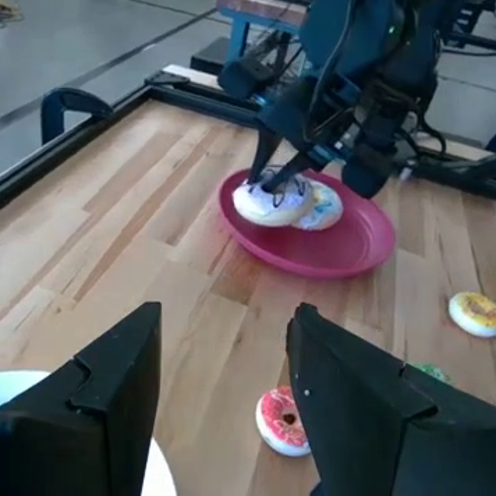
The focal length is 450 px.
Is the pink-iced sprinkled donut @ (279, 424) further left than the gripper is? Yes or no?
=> no
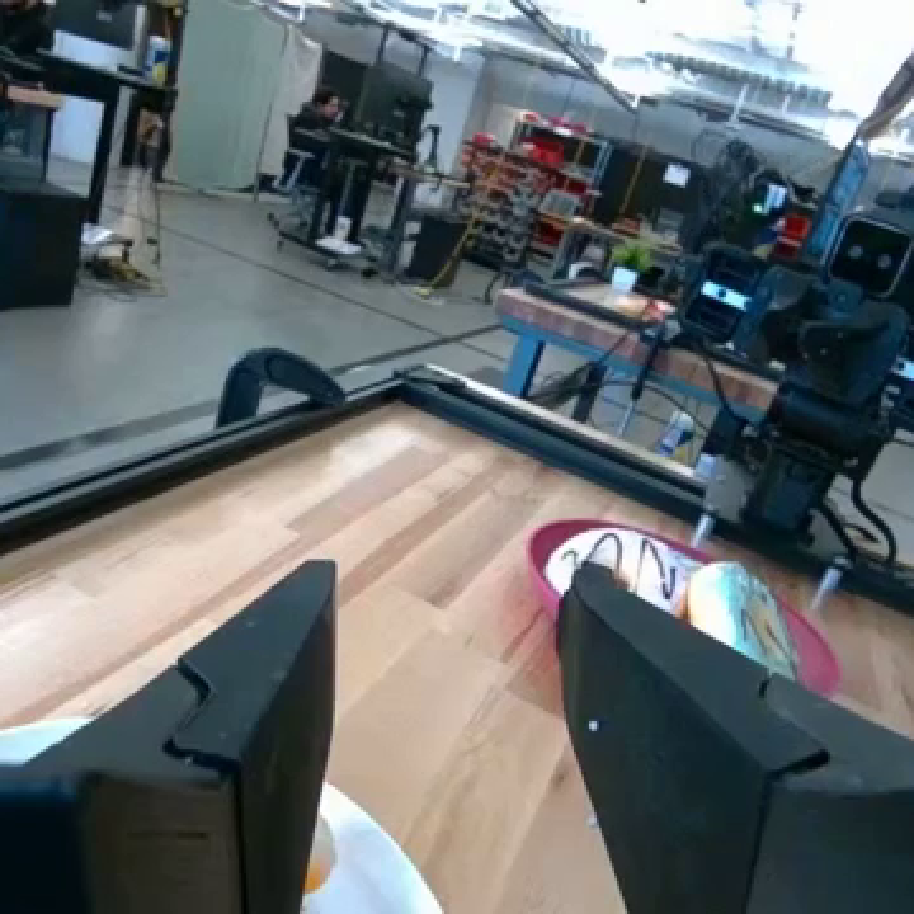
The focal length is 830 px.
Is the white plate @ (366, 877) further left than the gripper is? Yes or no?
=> yes
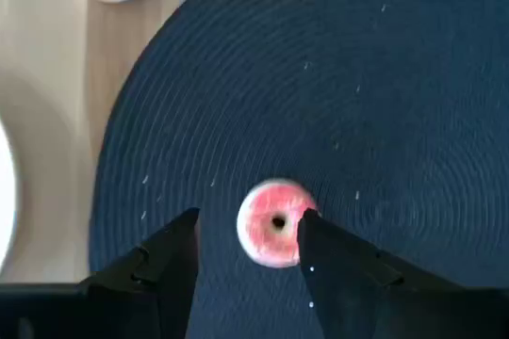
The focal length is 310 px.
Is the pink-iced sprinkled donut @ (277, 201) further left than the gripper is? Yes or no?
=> no
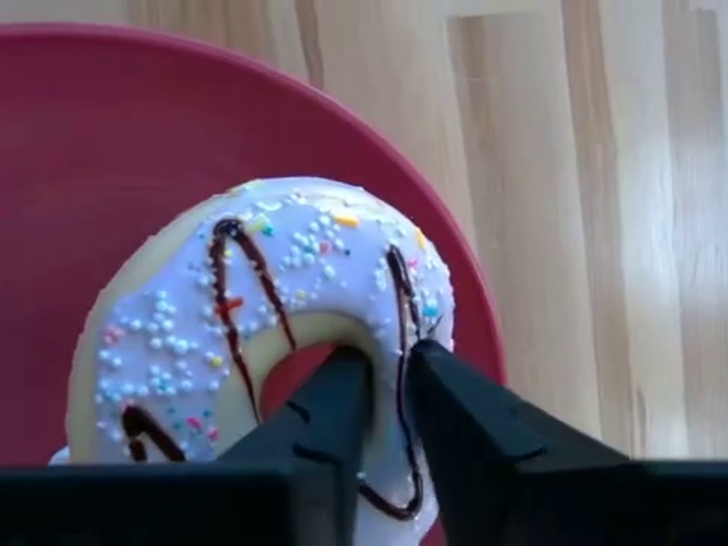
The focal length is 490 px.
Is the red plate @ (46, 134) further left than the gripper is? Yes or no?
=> yes
